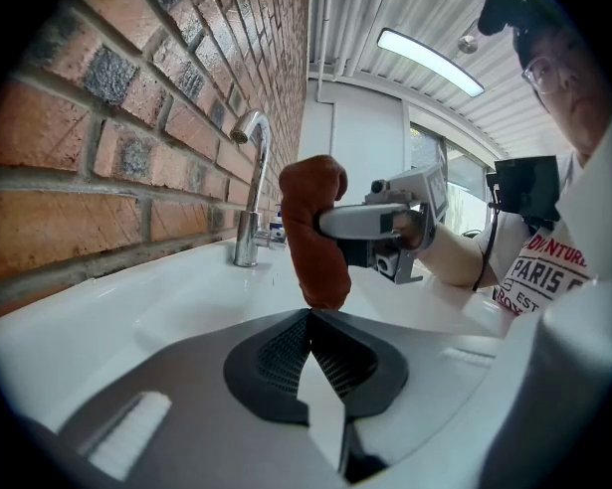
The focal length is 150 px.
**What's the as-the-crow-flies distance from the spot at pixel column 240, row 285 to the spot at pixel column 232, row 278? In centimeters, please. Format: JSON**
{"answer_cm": 2.4}

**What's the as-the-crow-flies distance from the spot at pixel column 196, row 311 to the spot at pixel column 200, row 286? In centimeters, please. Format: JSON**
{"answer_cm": 5.1}

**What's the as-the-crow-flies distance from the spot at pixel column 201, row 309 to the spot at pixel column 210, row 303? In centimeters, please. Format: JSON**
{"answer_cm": 1.5}

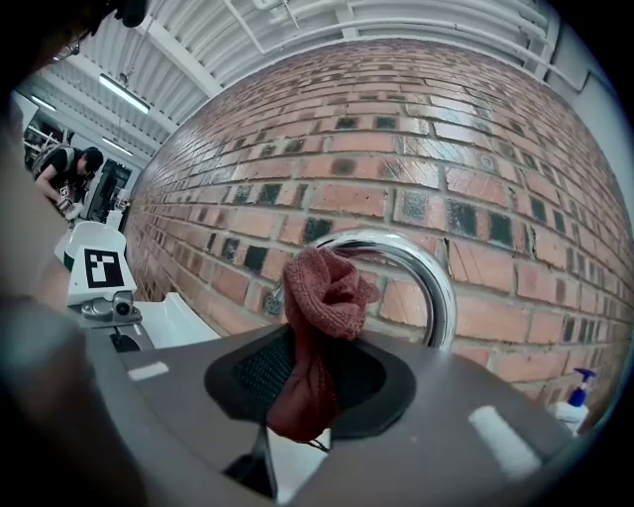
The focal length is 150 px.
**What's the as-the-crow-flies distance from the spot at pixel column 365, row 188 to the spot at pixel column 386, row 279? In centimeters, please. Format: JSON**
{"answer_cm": 13.4}

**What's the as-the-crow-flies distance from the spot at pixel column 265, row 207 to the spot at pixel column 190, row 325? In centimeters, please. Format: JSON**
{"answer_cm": 29.0}

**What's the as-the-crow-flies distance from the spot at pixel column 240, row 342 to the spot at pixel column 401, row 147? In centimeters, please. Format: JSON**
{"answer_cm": 31.9}

